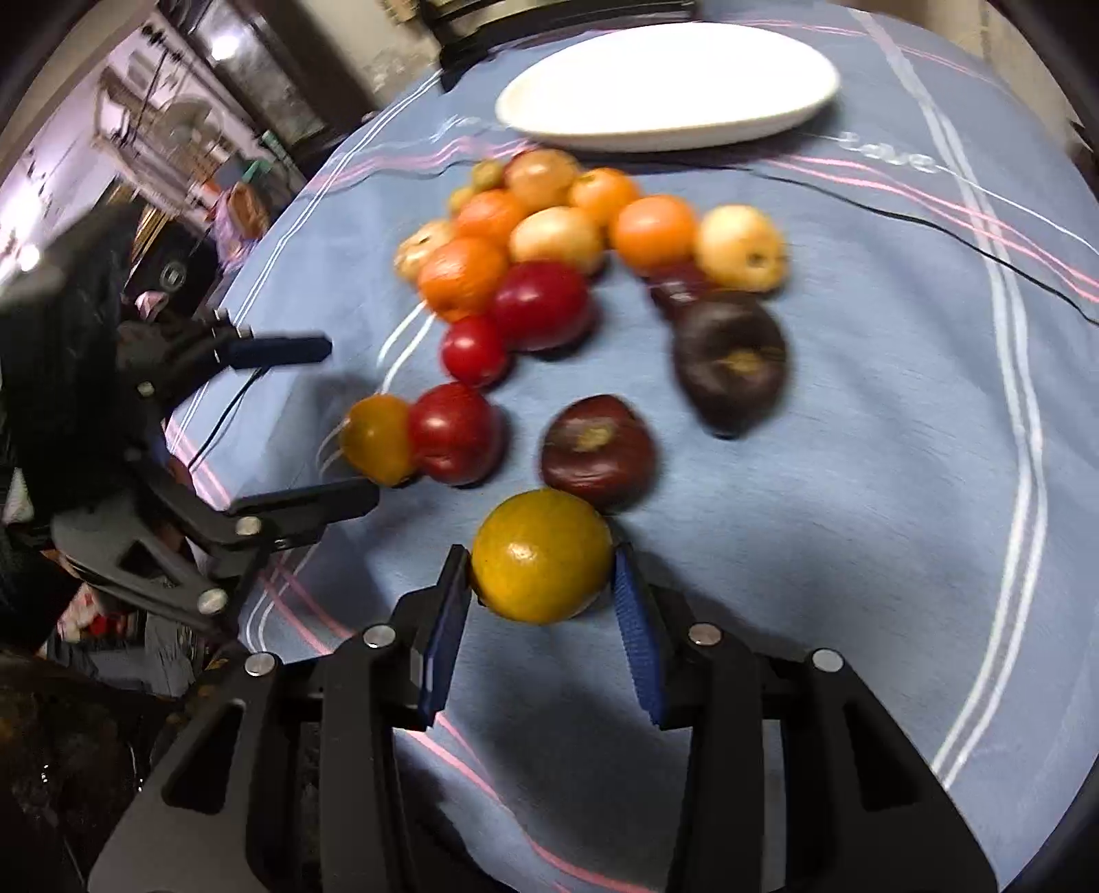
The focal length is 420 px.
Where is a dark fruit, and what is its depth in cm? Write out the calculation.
Position in the image: (597, 448)
Endpoints: (549, 425), (654, 475)
Size in the image = √((654 - 549)² + (475 - 425)²) = 116 px
Actual size ≈ 3.9 cm
Distance = focal length · actual size / size in the image = 420 · 3.9 / 116 = 14.1 cm
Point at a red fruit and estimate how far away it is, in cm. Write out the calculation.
Position in the image: (455, 432)
Endpoints: (456, 382), (456, 485)
Size in the image = 485 - 382 = 103 px
Actual size ≈ 3.9 cm
Distance = focal length · actual size / size in the image = 420 · 3.9 / 103 = 15.9 cm
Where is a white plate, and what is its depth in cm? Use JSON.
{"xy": [578, 110], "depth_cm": 24.7}
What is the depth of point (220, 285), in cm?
157.3
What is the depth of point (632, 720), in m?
0.116
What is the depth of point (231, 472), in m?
0.250
